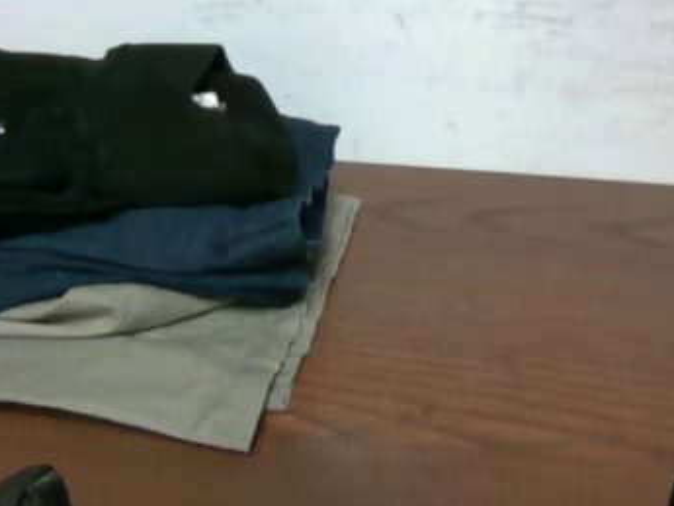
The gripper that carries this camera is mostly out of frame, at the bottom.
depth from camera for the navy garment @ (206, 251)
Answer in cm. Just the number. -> 34.8
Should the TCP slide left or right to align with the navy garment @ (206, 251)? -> left
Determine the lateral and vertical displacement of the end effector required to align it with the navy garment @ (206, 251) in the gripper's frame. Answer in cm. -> left by 9.2 and down by 7.0
